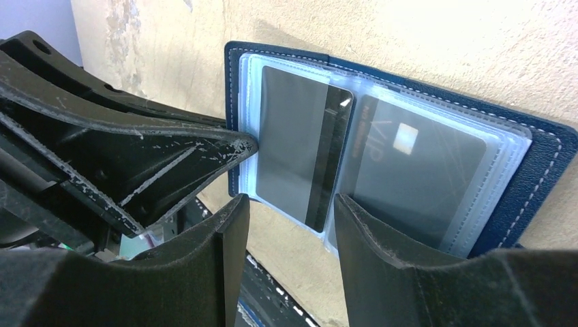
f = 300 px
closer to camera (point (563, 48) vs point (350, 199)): Point (563, 48).
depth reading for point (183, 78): 25.4 centimeters.
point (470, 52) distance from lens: 10.4 centimeters.
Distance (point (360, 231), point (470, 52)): 7.5 centimeters.
